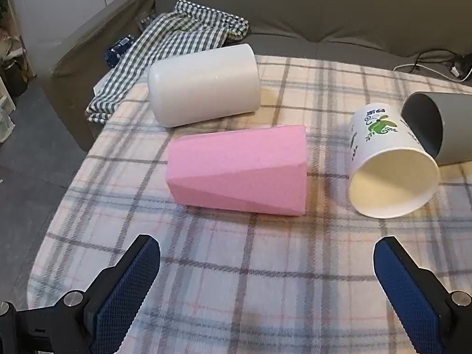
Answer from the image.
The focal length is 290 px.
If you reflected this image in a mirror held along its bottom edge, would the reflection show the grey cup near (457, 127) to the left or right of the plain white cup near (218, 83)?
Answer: right
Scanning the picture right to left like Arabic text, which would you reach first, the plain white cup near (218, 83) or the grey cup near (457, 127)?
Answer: the grey cup
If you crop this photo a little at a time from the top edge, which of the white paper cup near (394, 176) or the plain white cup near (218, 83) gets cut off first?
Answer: the plain white cup
